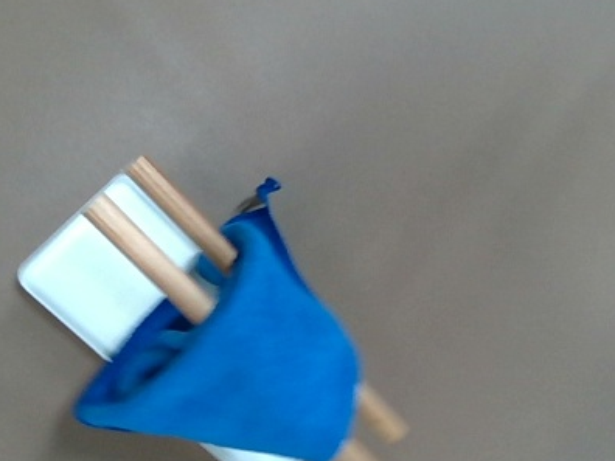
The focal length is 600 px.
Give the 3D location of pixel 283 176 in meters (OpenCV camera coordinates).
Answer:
(-0.020, -0.044, 0.497)

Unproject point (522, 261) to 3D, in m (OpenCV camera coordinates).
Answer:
(0.219, 0.032, 0.627)

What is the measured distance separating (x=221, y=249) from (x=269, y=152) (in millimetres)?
172

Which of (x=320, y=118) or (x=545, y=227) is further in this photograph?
(x=545, y=227)

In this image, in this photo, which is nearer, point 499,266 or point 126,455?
point 126,455

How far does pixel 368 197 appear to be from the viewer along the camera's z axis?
1.766ft

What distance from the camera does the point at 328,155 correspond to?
52.3 cm

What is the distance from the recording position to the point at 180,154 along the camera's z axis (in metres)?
0.453

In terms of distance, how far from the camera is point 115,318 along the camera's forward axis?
40.3 cm

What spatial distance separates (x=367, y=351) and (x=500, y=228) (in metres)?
0.207

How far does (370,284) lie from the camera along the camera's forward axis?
0.524 metres

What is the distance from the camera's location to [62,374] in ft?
1.261

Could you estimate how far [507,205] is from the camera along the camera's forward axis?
24.71 inches

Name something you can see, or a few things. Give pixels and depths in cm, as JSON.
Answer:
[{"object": "rack", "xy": [83, 278], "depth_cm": 39.7}, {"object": "towel", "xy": [239, 363], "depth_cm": 29.5}]

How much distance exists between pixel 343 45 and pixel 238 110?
0.430 ft

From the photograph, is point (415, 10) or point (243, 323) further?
point (415, 10)

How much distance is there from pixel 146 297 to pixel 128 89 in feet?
0.504

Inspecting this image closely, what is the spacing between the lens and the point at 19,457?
1.188 feet
